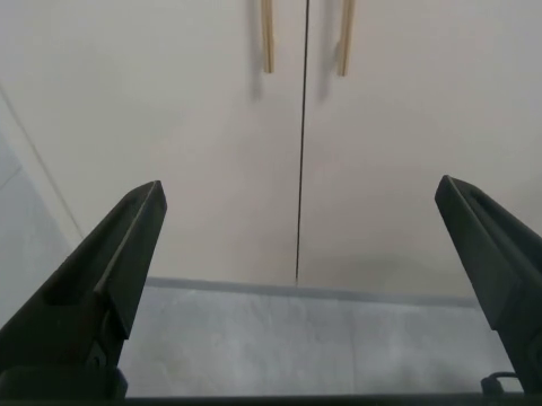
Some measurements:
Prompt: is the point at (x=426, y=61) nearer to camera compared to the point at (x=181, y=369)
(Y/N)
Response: Y

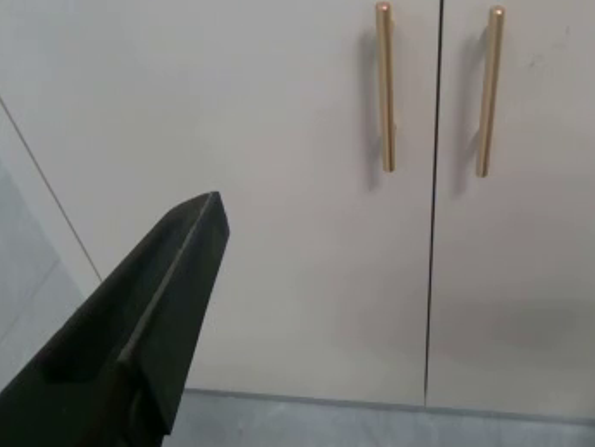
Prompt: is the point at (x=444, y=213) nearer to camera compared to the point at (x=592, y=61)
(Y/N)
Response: N

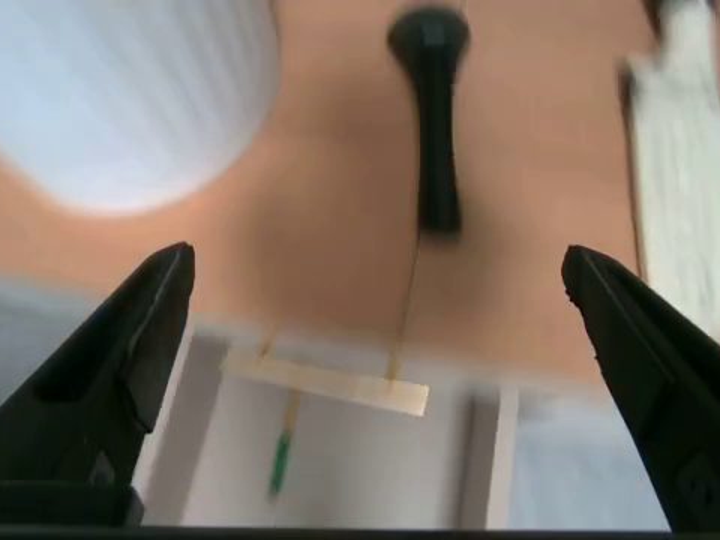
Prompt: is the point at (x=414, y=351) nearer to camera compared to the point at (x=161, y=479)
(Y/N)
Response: Y

